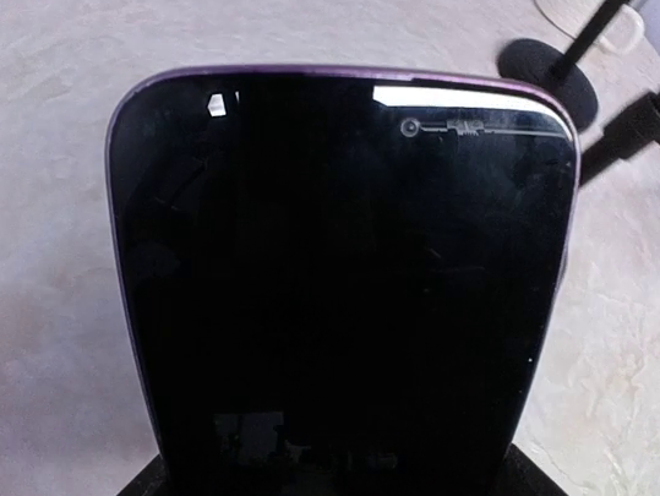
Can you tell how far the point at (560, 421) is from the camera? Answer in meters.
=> I'd say 0.236 meters.
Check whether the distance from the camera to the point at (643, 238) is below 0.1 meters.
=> nope
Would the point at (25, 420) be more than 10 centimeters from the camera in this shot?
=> yep
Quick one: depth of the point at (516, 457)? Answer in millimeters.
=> Roughly 82 millimeters.
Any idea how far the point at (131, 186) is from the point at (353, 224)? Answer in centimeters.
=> About 3.3 centimeters, straight-line.
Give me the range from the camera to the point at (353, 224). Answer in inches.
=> 2.5 inches.
